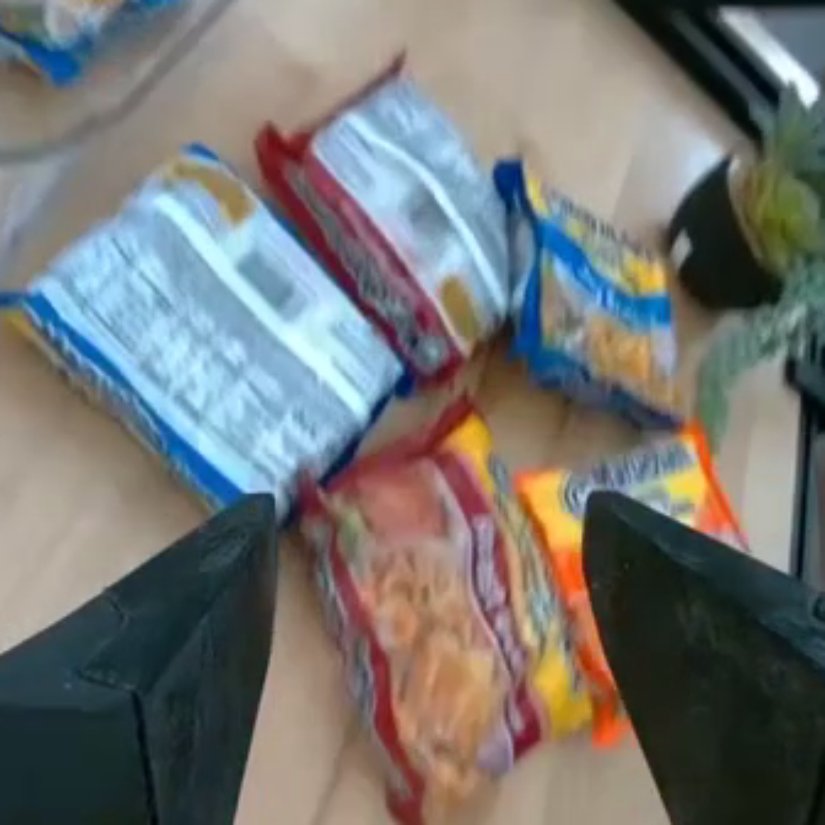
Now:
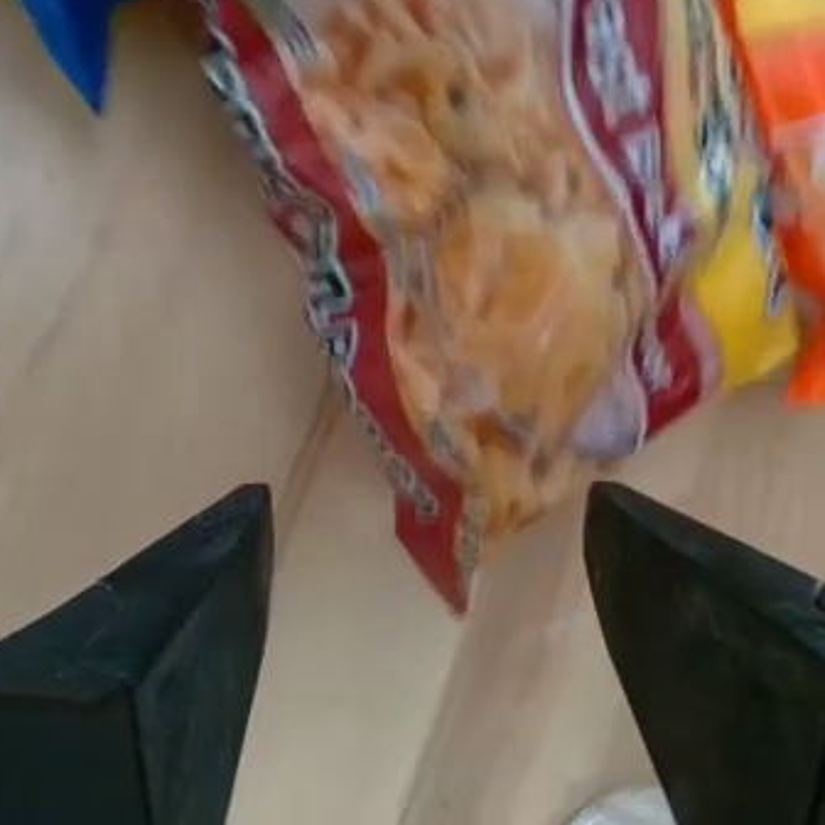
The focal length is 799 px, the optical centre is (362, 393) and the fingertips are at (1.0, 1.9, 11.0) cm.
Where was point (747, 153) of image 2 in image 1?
[555, 611]
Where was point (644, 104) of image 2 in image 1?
[502, 599]
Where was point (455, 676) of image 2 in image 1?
out of view
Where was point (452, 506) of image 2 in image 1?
[420, 791]
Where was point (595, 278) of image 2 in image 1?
[483, 677]
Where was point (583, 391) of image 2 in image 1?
[480, 733]
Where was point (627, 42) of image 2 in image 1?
[495, 572]
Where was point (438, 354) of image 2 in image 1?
[415, 711]
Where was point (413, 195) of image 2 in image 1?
[403, 635]
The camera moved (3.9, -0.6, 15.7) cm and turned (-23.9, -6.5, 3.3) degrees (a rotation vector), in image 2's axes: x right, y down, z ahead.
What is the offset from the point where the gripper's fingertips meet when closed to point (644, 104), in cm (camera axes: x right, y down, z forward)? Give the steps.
Same point in image 1: (502, 599)
Lens distortion: small
Corrected for the turn = (502, 599) rotated by (23.9, 6.5, -3.3) degrees = (598, 250)
Disparity in y = 250 - 104 = 146 px
Pixels from centre = 250 - 393 = -143 px
Depth = (focal length * move down - pixels from centre * move ahead) / disparity = (799 * (-0.6) - (-143) * 15.7) / 146 = (-479.4 - (-2245.1)) / 146 = 1765.7 / 146 = 12.1 cm
Right of the camera = (x - centre x) * depth / focal length = (644 - 362) * 12.1 / 799 = 4.3 cm
Down from the camera = (y - centre y) * depth / focal length = (104 - 393) * 12.1 / 799 = -4.4 cm
Offset = (right, down, depth) - fingertips = (4.3, -4.4, 12.1) - (1.0, 1.9, 11.0) = (3.3, -6.3, 1.1) cm
Between the fingers? no
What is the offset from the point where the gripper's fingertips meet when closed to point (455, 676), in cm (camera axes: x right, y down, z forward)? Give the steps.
Same point in image 1: out of view, so can't triangulate
Depth ~ 15.8 cm
Right of the camera = (x - centre x) * depth / focal length = (455 - 362) * 15.8 / 799 = 1.8 cm
Down from the camera = (y - centre y) * depth / focal length = (676 - 393) * 15.8 / 799 = 5.6 cm
Offset = (right, down, depth) - fingertips = (1.8, 5.6, 15.8) - (1.0, 1.9, 11.0) = (0.8, 3.7, 4.8) cm
Between the fingers? no
